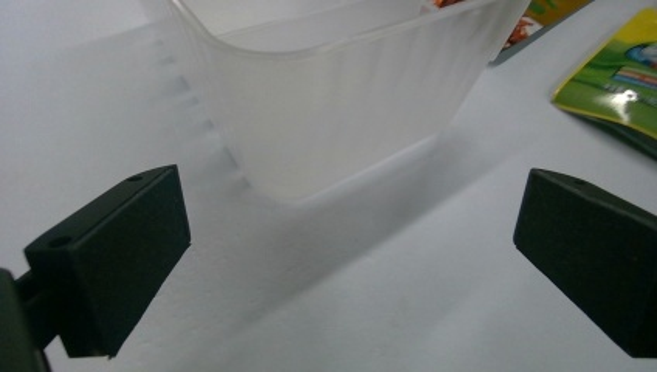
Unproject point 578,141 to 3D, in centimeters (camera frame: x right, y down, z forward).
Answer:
(15.7, -2.8, 20.9)

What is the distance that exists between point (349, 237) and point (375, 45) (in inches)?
3.54

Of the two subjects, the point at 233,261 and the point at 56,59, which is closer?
the point at 233,261

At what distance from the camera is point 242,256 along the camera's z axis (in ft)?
0.509

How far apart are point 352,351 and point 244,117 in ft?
0.328

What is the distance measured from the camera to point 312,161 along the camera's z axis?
5.83 inches

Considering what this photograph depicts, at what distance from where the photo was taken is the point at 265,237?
0.161 m

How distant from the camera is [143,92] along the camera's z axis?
21.6 cm

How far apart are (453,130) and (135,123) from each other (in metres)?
0.193

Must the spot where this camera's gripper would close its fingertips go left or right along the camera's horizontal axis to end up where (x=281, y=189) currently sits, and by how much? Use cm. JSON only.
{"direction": "left", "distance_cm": 3.3}

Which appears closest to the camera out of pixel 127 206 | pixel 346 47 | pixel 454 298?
pixel 127 206

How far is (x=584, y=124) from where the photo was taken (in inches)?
8.61

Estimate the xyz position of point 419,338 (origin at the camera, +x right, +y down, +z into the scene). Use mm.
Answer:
(37, 63, 139)

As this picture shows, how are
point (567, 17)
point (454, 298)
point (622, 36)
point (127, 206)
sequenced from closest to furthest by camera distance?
point (127, 206)
point (454, 298)
point (622, 36)
point (567, 17)

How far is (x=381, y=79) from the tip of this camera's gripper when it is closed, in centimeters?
4.9

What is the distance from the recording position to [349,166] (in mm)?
174

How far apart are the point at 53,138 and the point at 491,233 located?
0.247 m

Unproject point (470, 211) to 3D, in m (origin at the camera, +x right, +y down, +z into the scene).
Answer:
(0.074, 0.013, 0.175)

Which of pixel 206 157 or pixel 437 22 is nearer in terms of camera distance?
pixel 437 22

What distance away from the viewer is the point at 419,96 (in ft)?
0.493

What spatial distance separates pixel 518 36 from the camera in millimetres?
264

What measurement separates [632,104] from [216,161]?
0.832 ft

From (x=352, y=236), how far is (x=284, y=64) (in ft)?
0.309

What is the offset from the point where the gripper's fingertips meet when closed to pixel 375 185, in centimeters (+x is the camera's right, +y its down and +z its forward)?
(1.6, -0.8, 6.8)

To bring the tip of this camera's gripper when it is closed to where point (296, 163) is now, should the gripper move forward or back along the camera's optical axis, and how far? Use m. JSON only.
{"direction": "forward", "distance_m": 0.030}

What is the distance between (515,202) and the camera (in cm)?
18.0

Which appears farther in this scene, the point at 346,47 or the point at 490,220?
the point at 490,220
